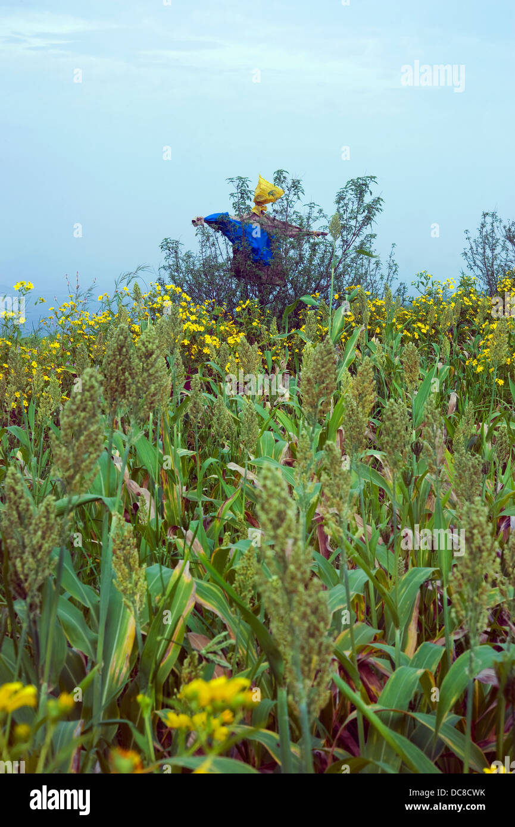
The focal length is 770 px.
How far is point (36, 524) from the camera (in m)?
1.42
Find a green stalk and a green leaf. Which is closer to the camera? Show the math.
Green stalk: at (284, 731), depth ≈ 138.7 cm
Green leaf: at (461, 679), depth ≈ 161.7 cm
Compare the depths: 138.7 < 161.7
Closer to the camera: green stalk
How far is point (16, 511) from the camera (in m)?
1.43
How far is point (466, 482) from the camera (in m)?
1.66
